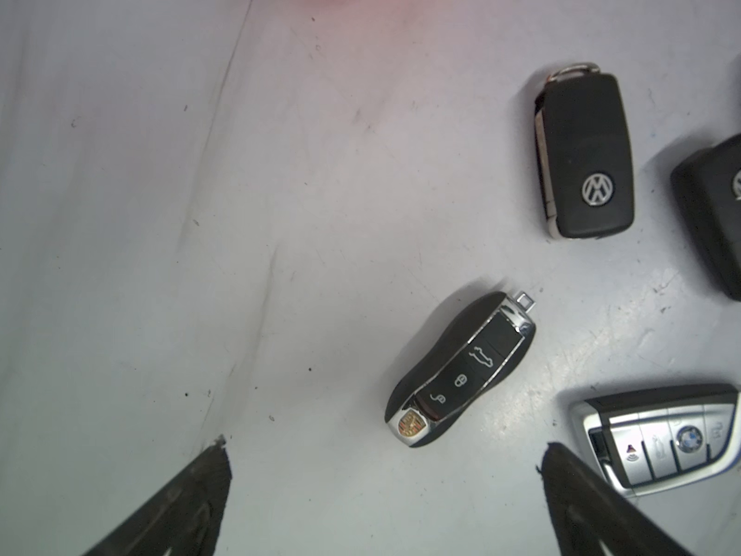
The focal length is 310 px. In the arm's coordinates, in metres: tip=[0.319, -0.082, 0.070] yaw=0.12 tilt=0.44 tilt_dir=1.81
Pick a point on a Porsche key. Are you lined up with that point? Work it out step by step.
Porsche key: at (457, 372)
Going straight down, the gripper lands at: (382, 385)
Gap right in the picture ≈ 0.033 m
Gap up in the picture ≈ 0.012 m
Picture right, in the arm's axes = (cos(yaw), sin(yaw)) = (cos(0.12), sin(0.12)) = (0.993, 0.120)
Picture up, in the arm's axes = (-sin(yaw), cos(yaw)) = (-0.120, 0.993)
Move = gap right · picture right + gap up · picture up = 0.033 · (0.993, 0.120) + 0.012 · (-0.120, 0.993) = (0.031, 0.016) m
Target = tip + move = (0.319, -0.082) + (0.031, 0.016) = (0.350, -0.066) m
Length of the move = √(0.031² + 0.016²) = 0.035 m
Lined up (within 0.02 m)? 0.035 ≥ 0.02, so no
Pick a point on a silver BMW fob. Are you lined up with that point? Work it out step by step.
Silver BMW fob: at (661, 435)
Going straight down, the gripper lands at: (382, 385)
Gap right in the picture ≈ 0.120 m
Gap up in the picture ≈ -0.015 m
Picture right, in the arm's axes = (cos(yaw), sin(yaw)) = (cos(0.12), sin(0.12)) = (0.993, 0.120)
Picture up, in the arm's axes = (-sin(yaw), cos(yaw)) = (-0.120, 0.993)
Move = gap right · picture right + gap up · picture up = 0.120 · (0.993, 0.120) + (-0.015) · (-0.120, 0.993) = (0.121, 0.000) m
Target = tip + move = (0.319, -0.082) + (0.121, 0.000) = (0.440, -0.082) m
Length of the move = √(0.121² + 0.000²) = 0.121 m
Lined up (within 0.02 m)? 0.121 ≥ 0.02, so no
